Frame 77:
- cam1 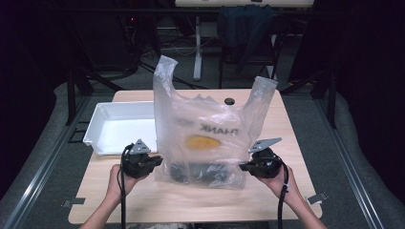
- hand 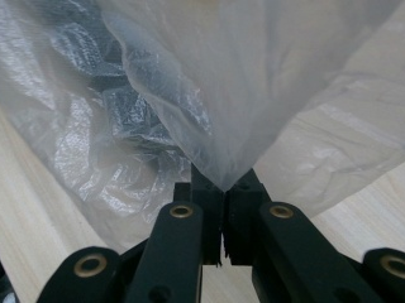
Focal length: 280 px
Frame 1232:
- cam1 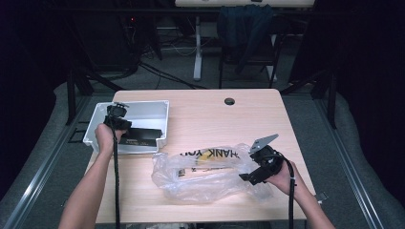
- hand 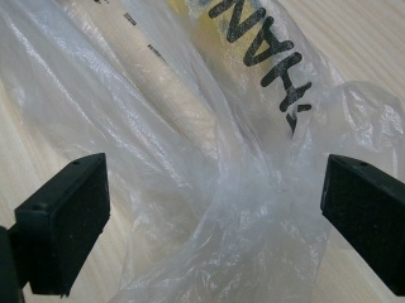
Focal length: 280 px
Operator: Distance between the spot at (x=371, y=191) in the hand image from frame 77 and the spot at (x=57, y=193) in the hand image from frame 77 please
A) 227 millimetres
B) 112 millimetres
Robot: A
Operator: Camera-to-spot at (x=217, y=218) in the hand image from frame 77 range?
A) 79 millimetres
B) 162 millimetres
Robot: A
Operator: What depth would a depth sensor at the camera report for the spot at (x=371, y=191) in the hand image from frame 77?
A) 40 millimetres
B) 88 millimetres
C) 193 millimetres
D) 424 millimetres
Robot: C
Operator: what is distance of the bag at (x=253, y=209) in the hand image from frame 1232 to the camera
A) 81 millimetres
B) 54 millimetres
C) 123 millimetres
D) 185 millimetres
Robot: D
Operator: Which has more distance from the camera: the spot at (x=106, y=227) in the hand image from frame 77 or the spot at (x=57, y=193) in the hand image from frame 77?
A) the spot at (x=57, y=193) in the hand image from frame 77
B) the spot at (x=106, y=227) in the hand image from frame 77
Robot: A
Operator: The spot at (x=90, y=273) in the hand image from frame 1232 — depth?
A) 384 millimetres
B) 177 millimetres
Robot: B
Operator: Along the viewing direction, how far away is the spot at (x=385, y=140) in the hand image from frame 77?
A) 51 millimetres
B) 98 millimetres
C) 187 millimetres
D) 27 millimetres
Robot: C
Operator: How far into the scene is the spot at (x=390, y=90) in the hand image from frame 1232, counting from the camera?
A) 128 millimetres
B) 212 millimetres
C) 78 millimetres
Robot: B
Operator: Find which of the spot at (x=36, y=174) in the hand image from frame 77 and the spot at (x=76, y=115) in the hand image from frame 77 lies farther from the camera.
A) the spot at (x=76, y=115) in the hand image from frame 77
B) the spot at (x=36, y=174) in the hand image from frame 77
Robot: B
